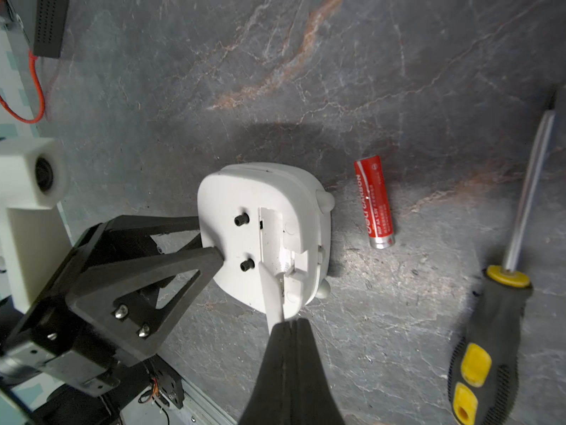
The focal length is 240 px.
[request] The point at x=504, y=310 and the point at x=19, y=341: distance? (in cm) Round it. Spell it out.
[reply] Twenty-three centimetres
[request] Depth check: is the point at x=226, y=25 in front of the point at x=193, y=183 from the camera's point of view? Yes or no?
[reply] Yes
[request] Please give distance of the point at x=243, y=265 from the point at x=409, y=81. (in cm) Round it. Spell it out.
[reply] Thirteen centimetres
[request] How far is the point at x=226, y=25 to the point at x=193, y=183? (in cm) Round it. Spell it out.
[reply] Thirteen centimetres
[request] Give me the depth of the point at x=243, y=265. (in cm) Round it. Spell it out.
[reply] Fifteen centimetres
